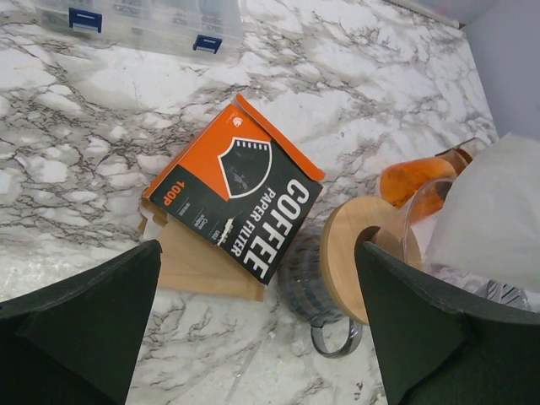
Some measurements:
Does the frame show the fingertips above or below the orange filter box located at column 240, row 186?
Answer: below
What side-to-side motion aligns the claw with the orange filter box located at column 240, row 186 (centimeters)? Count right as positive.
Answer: -2.3
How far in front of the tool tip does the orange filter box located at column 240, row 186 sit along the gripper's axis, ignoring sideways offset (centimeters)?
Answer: 13.4
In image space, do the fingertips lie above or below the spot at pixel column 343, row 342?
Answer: above
